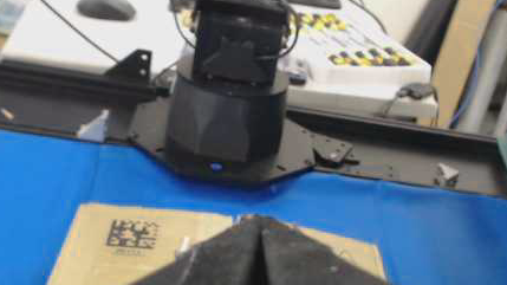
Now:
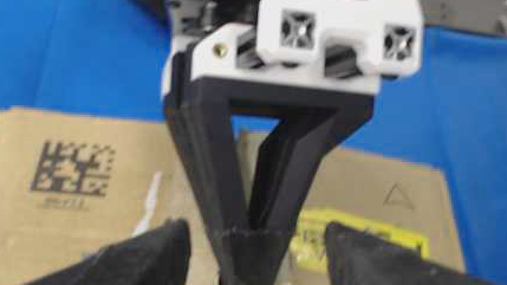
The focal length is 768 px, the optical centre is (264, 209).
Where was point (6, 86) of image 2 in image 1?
[64, 215]
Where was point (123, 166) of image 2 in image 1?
[163, 233]
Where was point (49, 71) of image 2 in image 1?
hidden
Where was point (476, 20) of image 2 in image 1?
[417, 177]
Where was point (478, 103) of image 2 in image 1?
[417, 231]
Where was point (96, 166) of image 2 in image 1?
[146, 233]
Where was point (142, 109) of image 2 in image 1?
hidden
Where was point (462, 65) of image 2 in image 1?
[405, 206]
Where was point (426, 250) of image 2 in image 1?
out of view
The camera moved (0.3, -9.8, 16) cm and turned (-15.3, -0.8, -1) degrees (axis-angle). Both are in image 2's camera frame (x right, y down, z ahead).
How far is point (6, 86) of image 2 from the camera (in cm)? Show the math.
In image 1: (64, 215)
Lens distortion: small
Corrected for the turn = (64, 215) rotated by (15.3, 0.8, 1) degrees = (70, 2)
Shift in y = 2 - 86 = -84 px
Pixels from centre = 2 - 209 = -207 px
Depth = (focal length * move down - pixels from centre * move ahead) / shift = (768 * (-9.8) - (-207) * 16) / (-84) = (-7526.4 - (-3312)) / (-84) = -4214.4 / (-84) = 50.2 cm
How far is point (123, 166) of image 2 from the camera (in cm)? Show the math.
In image 1: (163, 233)
Lens distortion: small
Corrected for the turn = (163, 233) rotated by (15.3, 0.8, 1) degrees = (173, 23)
Shift in y = 23 - 166 = -143 px
Pixels from centre = 23 - 209 = -186 px
Depth = (focal length * move down - pixels from centre * move ahead) / shift = (768 * (-9.8) - (-186) * 16) / (-143) = (-7526.4 - (-2976)) / (-143) = -4550.4 / (-143) = 31.8 cm
